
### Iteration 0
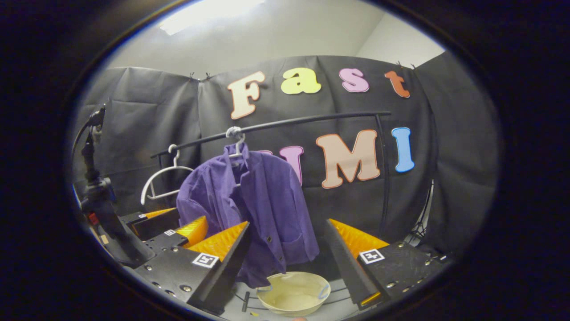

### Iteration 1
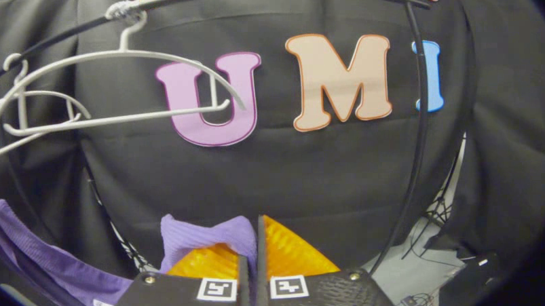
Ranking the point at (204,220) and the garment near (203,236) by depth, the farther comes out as the point at (204,220).
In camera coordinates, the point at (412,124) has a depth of 680 mm.
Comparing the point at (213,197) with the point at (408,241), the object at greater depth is the point at (408,241).
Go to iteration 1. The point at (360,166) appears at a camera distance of 702 mm.
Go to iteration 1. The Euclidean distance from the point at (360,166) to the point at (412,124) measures 273 mm.

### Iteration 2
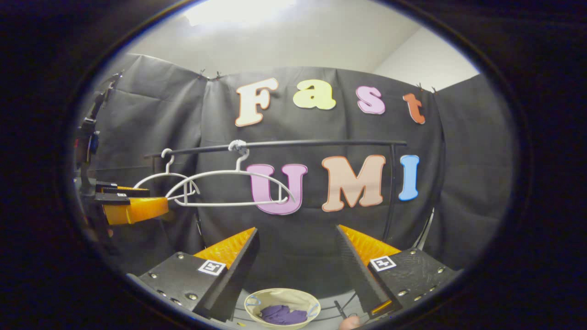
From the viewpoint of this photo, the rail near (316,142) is 385 mm away.
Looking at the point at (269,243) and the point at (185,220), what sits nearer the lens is the point at (185,220).
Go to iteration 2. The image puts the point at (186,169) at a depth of 570 mm.
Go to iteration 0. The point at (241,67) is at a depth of 806 mm.
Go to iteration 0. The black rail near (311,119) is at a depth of 400 mm.
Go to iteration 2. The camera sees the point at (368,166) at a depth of 698 mm.
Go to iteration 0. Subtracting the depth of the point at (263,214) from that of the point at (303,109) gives 355 mm.
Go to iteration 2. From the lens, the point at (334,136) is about 729 mm away.
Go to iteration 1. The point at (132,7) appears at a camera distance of 174 mm.
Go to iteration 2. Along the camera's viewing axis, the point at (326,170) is 714 mm out.
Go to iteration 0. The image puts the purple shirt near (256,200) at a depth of 388 mm.
